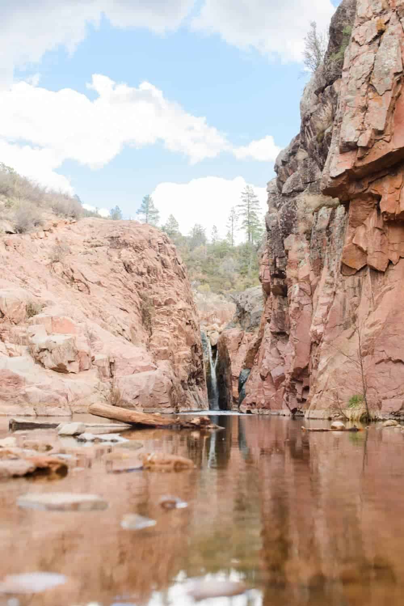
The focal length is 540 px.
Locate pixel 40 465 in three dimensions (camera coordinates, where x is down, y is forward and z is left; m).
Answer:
(1.35, 4.46, 1.34)

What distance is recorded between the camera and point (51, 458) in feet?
15.0

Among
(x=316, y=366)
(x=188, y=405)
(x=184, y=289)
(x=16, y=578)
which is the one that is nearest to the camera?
(x=16, y=578)

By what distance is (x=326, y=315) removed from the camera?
1969 cm

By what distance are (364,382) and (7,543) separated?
13.9 m

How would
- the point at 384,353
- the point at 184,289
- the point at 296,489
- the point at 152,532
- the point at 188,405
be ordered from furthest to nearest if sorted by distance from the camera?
1. the point at 184,289
2. the point at 188,405
3. the point at 384,353
4. the point at 296,489
5. the point at 152,532

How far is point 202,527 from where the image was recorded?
9.14 feet

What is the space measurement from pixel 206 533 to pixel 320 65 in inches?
1088

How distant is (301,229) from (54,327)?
1325cm

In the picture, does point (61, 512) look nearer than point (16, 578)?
No

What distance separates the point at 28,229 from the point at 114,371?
16830mm

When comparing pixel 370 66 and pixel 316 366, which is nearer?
pixel 370 66

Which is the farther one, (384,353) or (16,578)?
(384,353)

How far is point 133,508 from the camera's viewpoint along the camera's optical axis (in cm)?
314

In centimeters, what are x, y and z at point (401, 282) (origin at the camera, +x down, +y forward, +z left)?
(-61, 1560, -580)

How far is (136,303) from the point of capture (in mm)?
34750

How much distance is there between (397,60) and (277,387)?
18.4m

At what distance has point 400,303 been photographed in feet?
50.1

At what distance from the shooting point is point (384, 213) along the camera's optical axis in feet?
52.6

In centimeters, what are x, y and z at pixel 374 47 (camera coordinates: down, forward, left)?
(-781, 1644, -530)

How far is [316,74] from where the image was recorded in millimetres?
26328

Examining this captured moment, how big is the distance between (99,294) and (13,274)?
6327 millimetres

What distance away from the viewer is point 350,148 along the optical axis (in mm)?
16078
